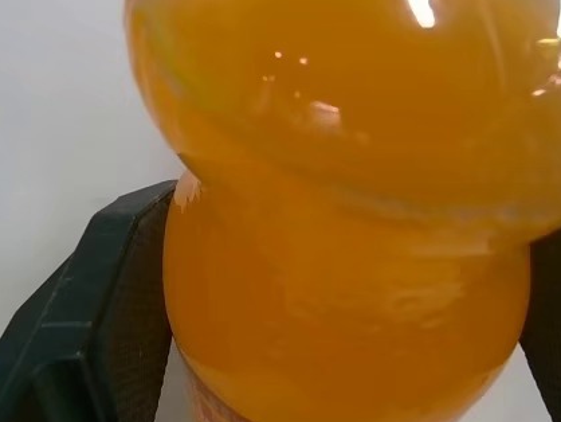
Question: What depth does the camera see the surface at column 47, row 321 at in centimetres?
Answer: 6

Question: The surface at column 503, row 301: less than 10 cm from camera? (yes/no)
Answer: yes

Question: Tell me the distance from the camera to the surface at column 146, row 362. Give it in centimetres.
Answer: 7

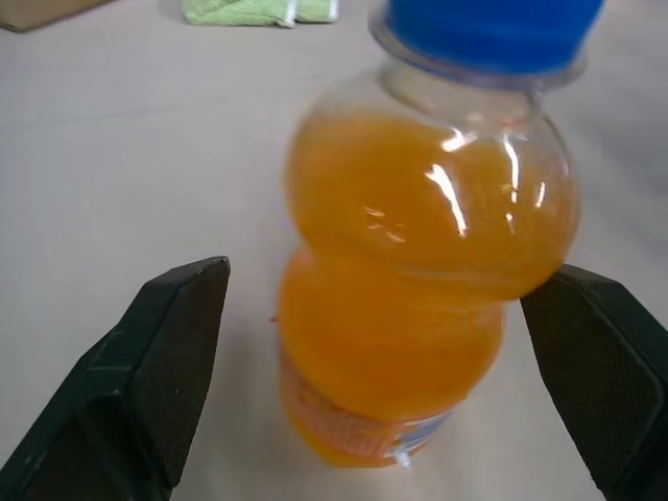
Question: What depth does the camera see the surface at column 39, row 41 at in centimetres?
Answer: 34

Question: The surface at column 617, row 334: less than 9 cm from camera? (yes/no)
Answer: yes

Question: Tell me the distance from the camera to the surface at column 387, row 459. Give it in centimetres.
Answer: 13

